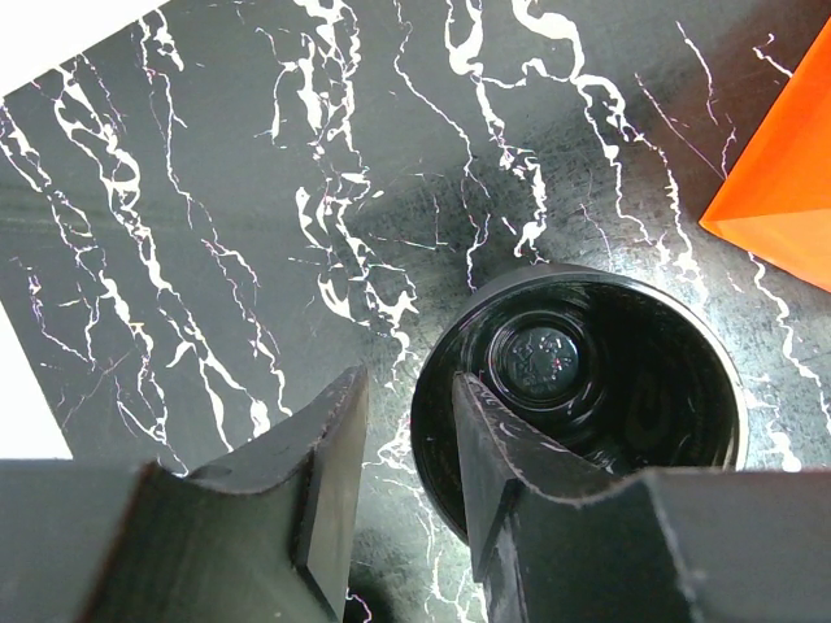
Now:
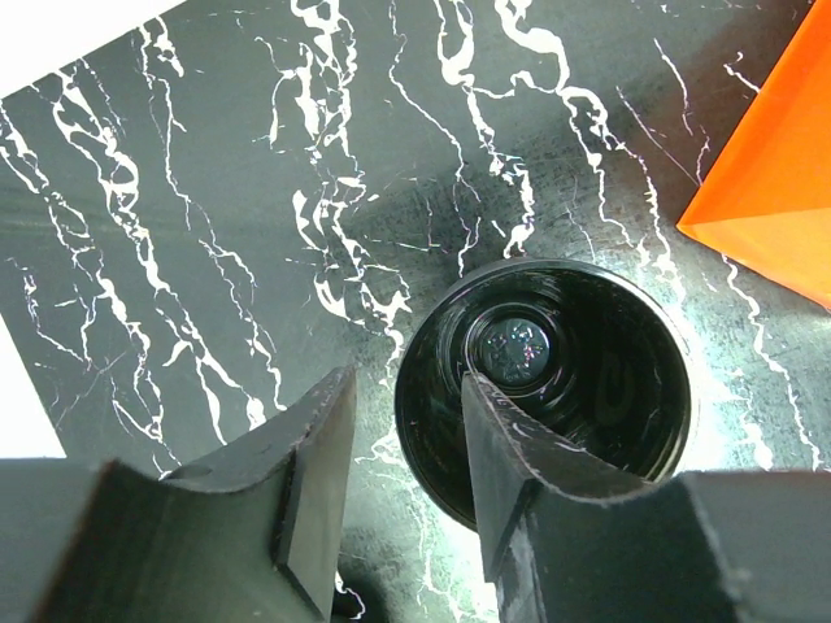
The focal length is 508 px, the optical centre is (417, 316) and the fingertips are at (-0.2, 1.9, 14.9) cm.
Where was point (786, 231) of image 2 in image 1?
[821, 229]
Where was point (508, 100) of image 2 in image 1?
[519, 90]
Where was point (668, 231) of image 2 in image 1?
[689, 228]
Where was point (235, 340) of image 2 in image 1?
[238, 341]
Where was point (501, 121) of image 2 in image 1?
[512, 112]
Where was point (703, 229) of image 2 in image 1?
[728, 225]
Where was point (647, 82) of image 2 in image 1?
[668, 68]
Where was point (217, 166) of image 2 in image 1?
[218, 163]
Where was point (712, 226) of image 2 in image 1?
[738, 222]
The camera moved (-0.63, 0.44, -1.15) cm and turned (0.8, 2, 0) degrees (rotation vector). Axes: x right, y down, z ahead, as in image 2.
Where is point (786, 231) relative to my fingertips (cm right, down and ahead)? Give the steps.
In image 1: (821, 229)
Lens distortion: small
With the camera's turn undone = (821, 229) rotated by (-0.8, -2, 0) degrees = (792, 238)
Disparity in y = 238 - 231 = 7 px, too small to triangulate
Depth ≈ 19.3 cm
Right of the camera ≈ 14.2 cm
Down from the camera ≈ -3.3 cm
From the fingertips = (right, down, depth) - fingertips = (14.2, -3.3, 19.3) - (-0.2, 1.9, 14.9) = (14.4, -5.2, 4.4) cm
Between the fingers? no
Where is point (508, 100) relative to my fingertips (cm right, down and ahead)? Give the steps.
In image 1: (519, 90)
Lens distortion: small
With the camera's turn undone = (519, 90) rotated by (-0.8, -2, 0) degrees = (500, 100)
Disparity in x = 500 - 508 = -8 px, too small to triangulate
Depth ≈ 27.8 cm
Right of the camera = (x - centre x) · depth / focal length = (508 - 417) · 27.8 / 508 = 5.0 cm
Down from the camera = (y - centre y) · depth / focal length = (100 - 316) · 27.8 / 508 = -11.8 cm
From the fingertips = (right, down, depth) - fingertips = (5.0, -11.8, 27.8) - (-0.2, 1.9, 14.9) = (5.2, -13.7, 12.9) cm
Between the fingers? no
